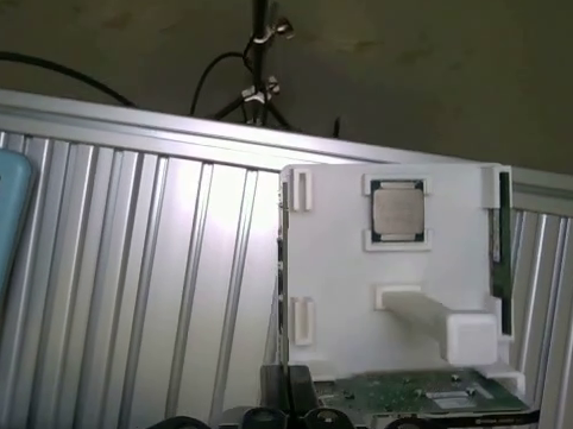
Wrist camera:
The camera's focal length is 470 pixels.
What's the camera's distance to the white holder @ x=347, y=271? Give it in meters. 0.409
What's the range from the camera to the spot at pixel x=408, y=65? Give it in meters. 1.318
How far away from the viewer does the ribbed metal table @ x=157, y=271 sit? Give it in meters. 0.402
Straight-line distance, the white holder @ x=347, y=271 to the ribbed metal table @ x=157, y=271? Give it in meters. 0.165
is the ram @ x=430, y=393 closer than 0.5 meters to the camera Yes.
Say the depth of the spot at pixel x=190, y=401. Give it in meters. 0.404
